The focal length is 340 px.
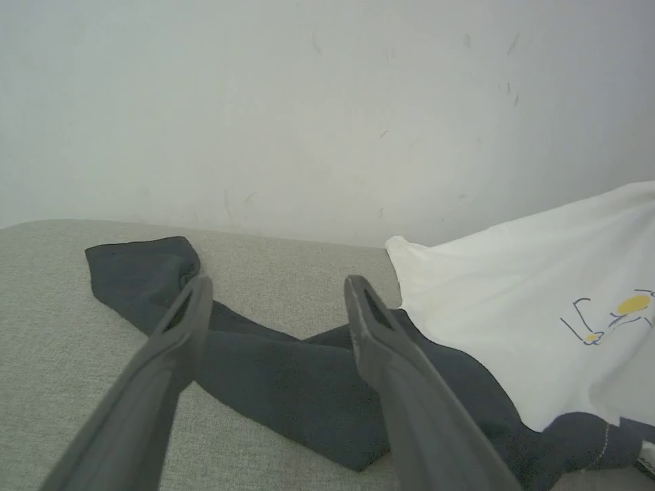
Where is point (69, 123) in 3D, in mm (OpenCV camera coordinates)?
(-402, -192, 479)

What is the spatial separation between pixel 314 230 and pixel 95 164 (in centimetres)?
38.5

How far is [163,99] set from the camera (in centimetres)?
47.5

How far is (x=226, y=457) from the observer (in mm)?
186

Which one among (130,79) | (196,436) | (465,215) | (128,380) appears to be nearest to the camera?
(128,380)

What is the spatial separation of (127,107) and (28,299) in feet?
1.100

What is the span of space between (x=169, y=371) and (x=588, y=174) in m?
0.700

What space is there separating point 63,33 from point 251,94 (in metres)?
0.274

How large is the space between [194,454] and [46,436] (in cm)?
8.7

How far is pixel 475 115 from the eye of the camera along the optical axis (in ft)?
1.707

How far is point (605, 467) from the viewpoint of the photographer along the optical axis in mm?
214

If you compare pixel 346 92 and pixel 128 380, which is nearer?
pixel 128 380

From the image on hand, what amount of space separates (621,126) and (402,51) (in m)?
0.363

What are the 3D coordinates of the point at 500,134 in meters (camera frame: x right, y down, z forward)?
(0.261, -0.169, 0.538)

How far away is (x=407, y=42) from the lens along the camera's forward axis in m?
0.462

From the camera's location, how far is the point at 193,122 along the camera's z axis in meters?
0.496

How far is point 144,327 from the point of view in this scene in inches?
9.72

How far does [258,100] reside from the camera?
0.486m

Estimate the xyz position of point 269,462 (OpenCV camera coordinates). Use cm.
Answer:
(-3.3, 12.2, 18.8)

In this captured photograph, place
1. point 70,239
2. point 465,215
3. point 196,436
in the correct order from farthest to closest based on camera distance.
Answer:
1. point 465,215
2. point 70,239
3. point 196,436

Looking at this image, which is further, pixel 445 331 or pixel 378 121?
pixel 378 121

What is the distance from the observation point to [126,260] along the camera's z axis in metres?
0.321

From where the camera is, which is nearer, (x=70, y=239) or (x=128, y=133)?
(x=70, y=239)
